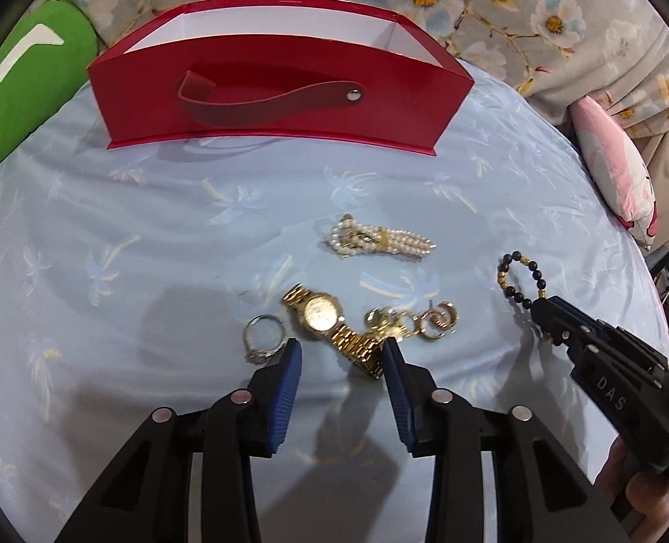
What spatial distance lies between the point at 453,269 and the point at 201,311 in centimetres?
15.7

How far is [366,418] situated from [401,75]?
0.23m

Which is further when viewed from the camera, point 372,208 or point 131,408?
point 372,208

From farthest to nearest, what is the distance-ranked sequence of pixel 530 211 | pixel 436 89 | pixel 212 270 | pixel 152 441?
pixel 530 211 > pixel 436 89 > pixel 212 270 > pixel 152 441

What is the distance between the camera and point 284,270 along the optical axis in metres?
0.15

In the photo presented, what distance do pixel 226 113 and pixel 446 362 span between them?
0.686 feet

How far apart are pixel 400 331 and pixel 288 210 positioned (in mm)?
100

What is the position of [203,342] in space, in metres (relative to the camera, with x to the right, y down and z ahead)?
(-0.064, 0.034, 0.120)

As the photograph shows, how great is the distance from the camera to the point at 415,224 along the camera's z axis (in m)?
0.19

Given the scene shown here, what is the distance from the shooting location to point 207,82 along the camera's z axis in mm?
148

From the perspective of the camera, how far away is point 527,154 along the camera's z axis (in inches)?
13.08

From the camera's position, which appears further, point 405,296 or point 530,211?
point 530,211

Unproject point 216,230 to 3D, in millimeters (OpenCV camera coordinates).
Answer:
(-71, -25, 153)

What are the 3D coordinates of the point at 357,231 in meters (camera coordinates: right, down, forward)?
(0.014, -0.024, 0.158)

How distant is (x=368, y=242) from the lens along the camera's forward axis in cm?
16.0

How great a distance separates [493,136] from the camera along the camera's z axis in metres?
0.32

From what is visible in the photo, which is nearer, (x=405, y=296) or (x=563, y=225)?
(x=405, y=296)

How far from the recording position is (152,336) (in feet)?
0.38

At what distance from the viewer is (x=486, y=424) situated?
0.221 feet

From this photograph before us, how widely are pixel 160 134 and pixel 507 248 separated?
12.62 inches

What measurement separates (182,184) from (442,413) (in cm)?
19.9

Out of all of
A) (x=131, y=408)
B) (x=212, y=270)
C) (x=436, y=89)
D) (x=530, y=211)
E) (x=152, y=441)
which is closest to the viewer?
(x=152, y=441)

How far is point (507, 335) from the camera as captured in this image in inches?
6.14
